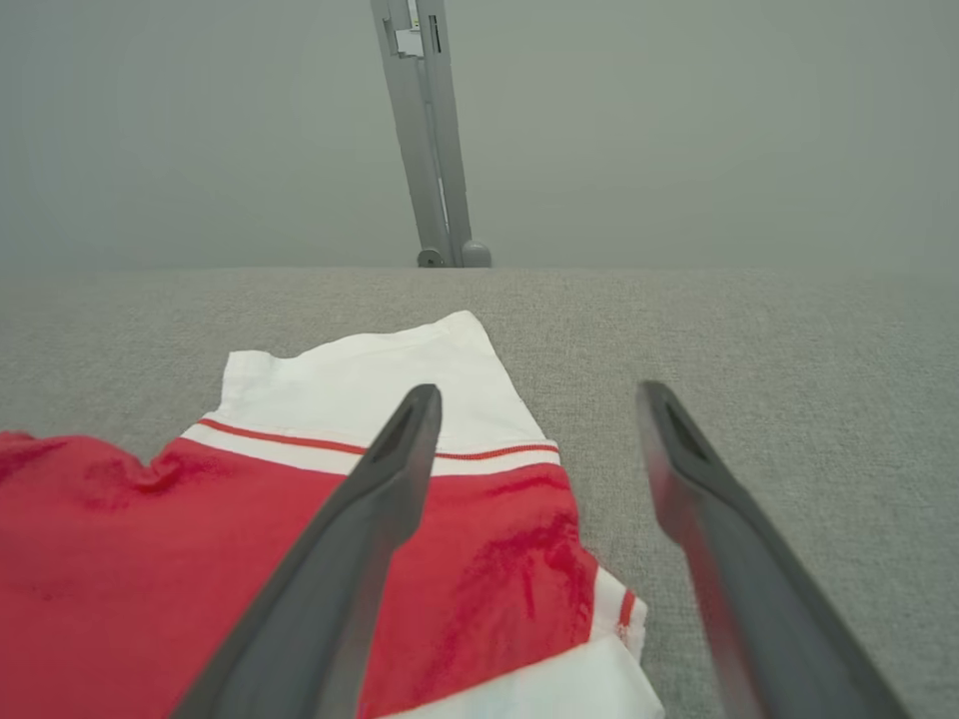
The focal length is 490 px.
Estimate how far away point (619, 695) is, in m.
0.138
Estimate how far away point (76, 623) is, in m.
0.159
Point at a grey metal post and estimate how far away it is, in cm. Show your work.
Location: (426, 131)
Opposite edges: (397, 139), (457, 128)
Size in pixels = sqrt((457 - 397)^2 + (139 - 128)^2) = 61 px
Physical size ≈ 7.1 cm
Distance from the camera = focal length * physical size / size in pixels = 490 * 7.1 / 61 = 57.0 cm
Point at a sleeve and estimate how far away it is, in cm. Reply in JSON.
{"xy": [361, 389], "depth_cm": 24.7}
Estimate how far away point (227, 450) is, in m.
0.214
